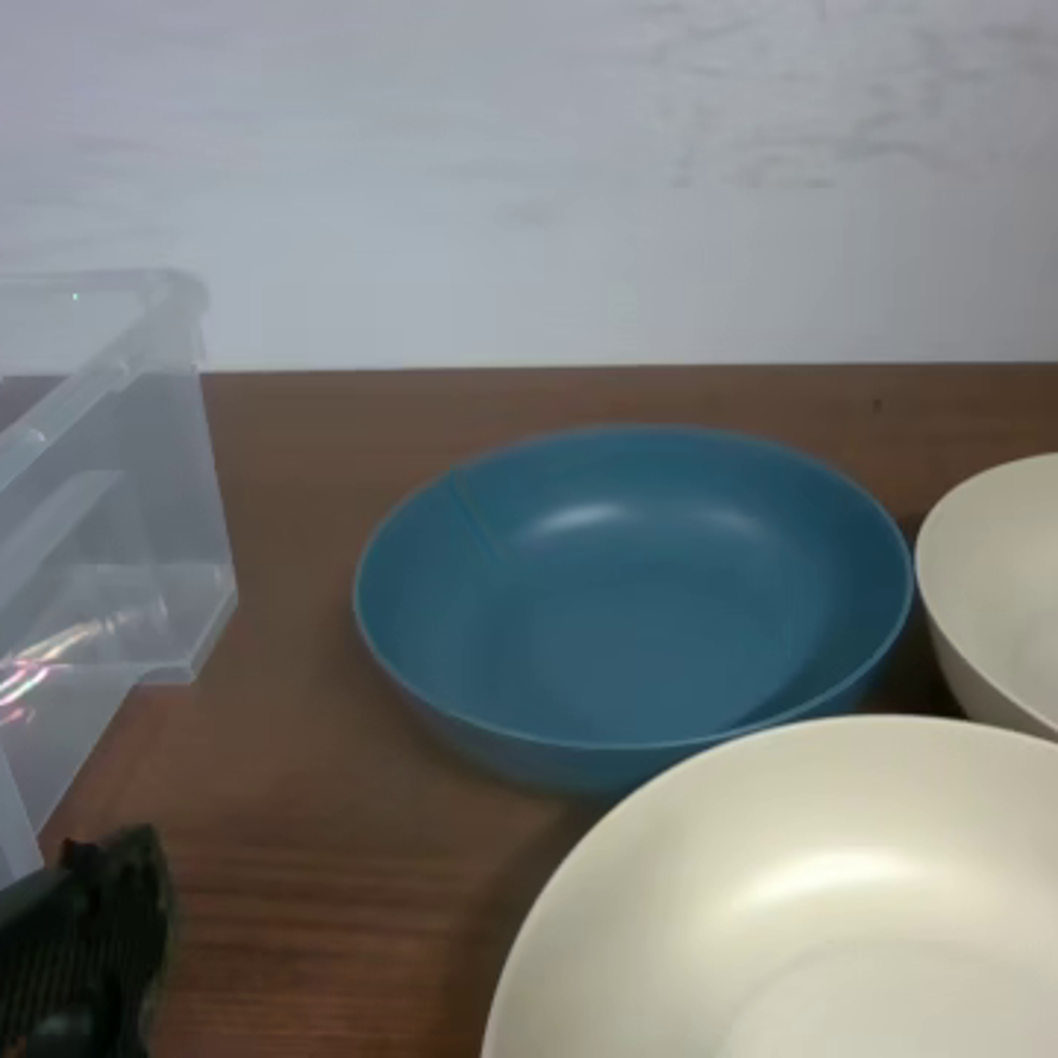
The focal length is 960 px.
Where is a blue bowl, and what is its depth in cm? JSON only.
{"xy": [633, 589], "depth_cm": 41.0}
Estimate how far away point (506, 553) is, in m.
0.424
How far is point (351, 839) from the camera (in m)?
0.303
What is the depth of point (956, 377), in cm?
58.8
